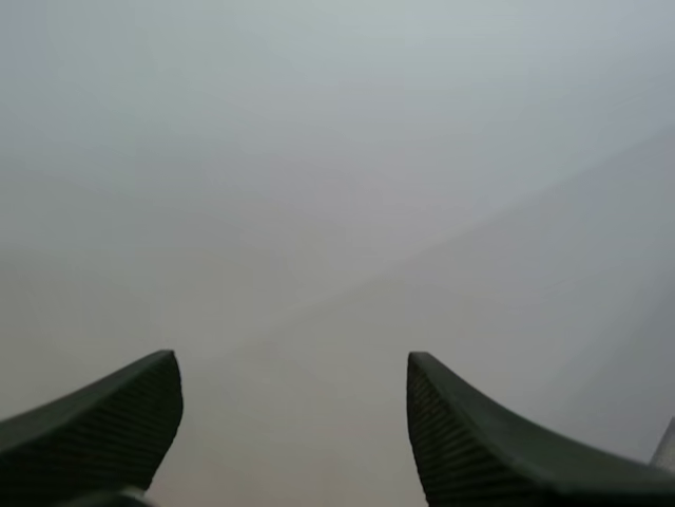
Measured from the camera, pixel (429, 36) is 308mm away.
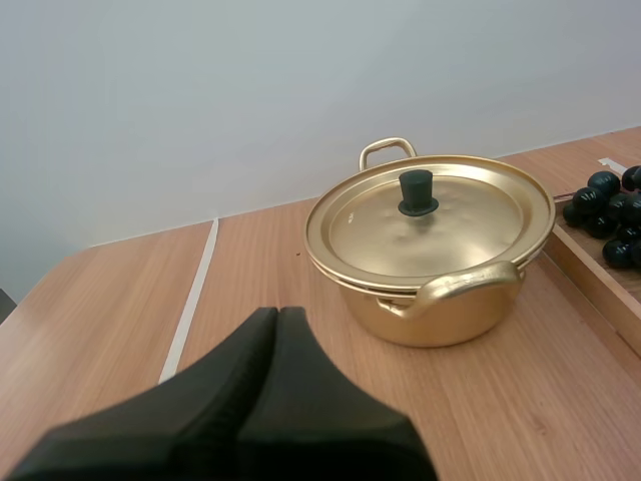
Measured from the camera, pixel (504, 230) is 245mm away.
